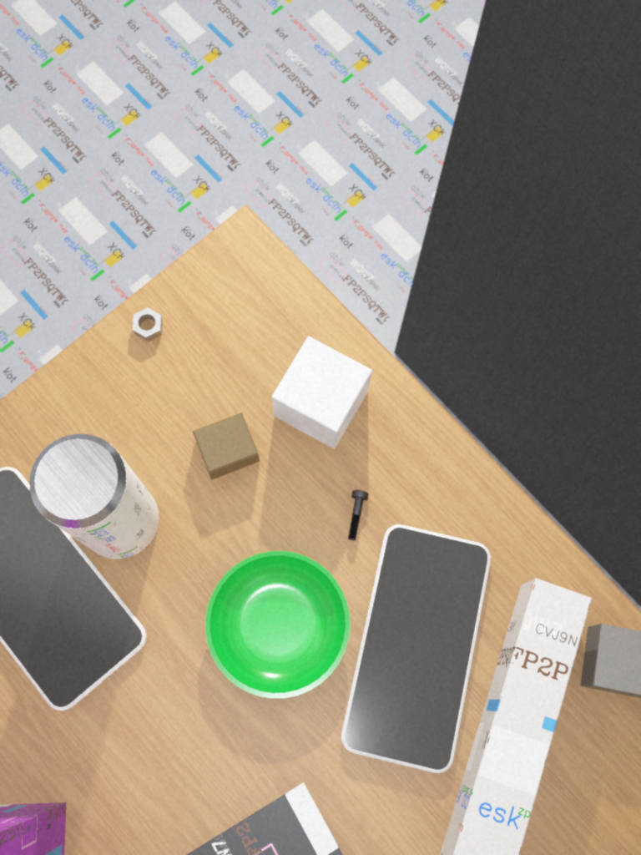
- Depth to the bolt seen at <356, 512>, please. [centimeters] Answer in a sentence.
- From the viewpoint of this photo, the bolt seen at <356, 512> is 66.4 cm away.
- Depth to the bowl seen at <277, 624>, please. [centimeters] Answer in a sentence.
- From the viewpoint of this photo, the bowl seen at <277, 624> is 64.9 cm away.
- Depth to the block seen at <226, 446>, please. [centimeters] Answer in a sentence.
- From the viewpoint of this photo, the block seen at <226, 446> is 66.0 cm away.
- Depth to point <124, 63>, please. [centimeters] Answer in a sentence.
- From the viewpoint of this photo, point <124, 63> is 173.0 cm away.
- Depth to the nut seen at <142, 318>, please. [centimeters] Answer in a sentence.
- From the viewpoint of this photo, the nut seen at <142, 318> is 70.1 cm away.
- Depth to point <41, 576>, please. [centimeters] Answer in a sentence.
- From the viewpoint of this photo, point <41, 576> is 65.0 cm away.
- Could you work out the distance between the bolt seen at <356, 512> and the bowl seen at <277, 624> (centimeters)? Answer in a sentence.
- The real-world distance between the bolt seen at <356, 512> and the bowl seen at <277, 624> is approximately 9.0 cm.
- What depth would a depth sensor at the camera report for point <311, 349> (centimeters)? Tell me briefly.
- Along the camera's viewing axis, point <311, 349> is 65.2 cm out.
